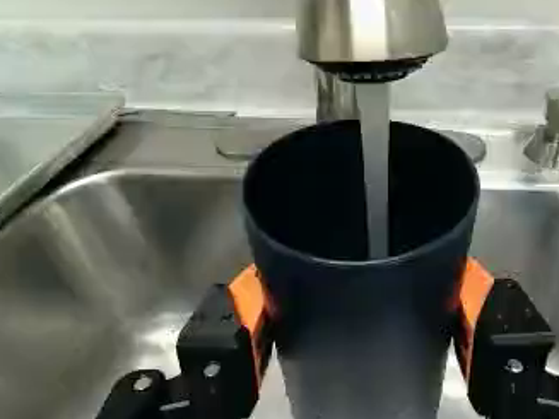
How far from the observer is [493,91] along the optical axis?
0.397m

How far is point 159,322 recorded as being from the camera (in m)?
0.504

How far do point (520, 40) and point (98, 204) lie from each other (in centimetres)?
44.2

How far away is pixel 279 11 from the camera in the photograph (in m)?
0.438

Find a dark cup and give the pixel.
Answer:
(364, 337)

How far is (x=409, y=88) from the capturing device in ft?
1.394

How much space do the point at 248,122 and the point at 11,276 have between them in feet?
0.820

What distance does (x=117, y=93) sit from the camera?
52.8cm

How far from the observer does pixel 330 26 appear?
13.0 cm

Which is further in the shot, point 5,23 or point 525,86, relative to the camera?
point 5,23

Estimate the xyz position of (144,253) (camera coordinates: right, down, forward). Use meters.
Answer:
(-0.137, 0.046, 0.467)

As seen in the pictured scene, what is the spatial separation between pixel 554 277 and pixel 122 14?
0.535 m

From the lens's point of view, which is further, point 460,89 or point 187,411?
point 460,89

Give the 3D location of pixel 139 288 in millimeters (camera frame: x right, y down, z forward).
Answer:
(-145, 84, 480)

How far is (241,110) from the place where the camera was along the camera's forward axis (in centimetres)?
49.0

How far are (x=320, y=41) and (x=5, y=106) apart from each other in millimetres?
547

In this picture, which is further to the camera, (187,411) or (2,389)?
(2,389)

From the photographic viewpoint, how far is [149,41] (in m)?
0.480
